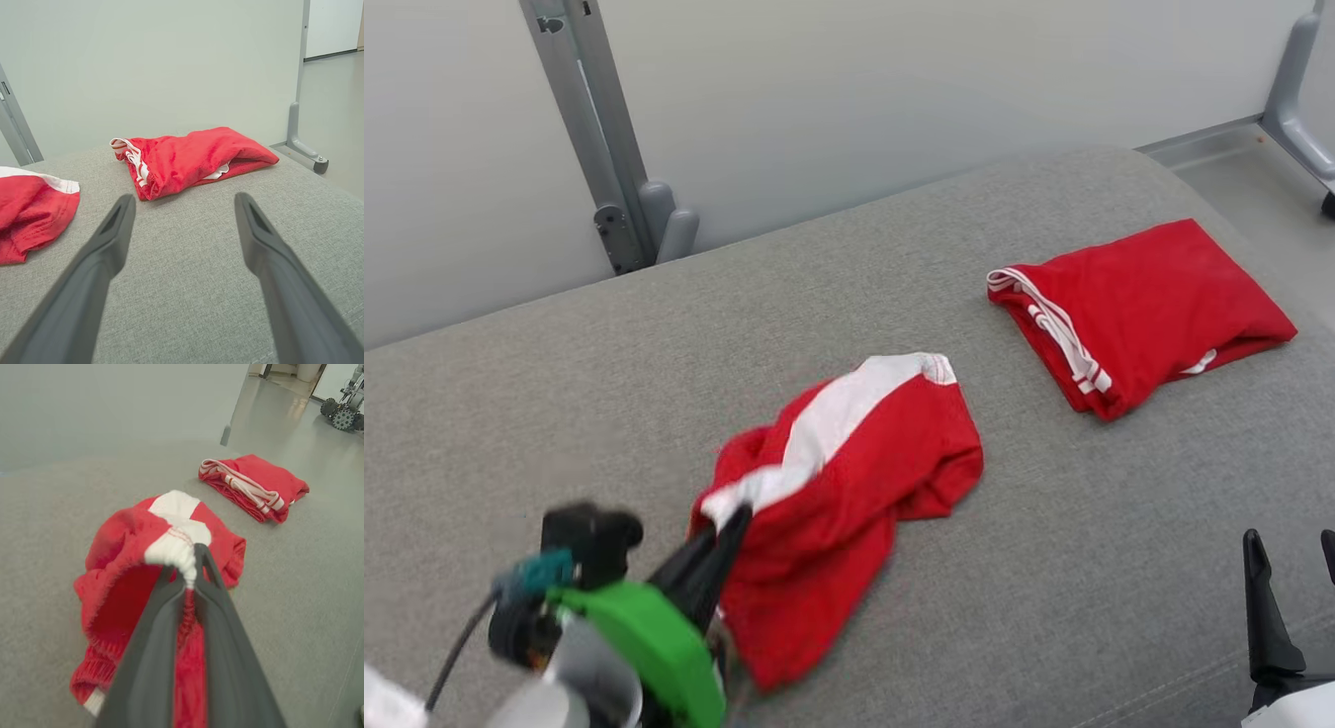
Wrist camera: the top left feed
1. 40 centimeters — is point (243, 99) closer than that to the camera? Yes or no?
no
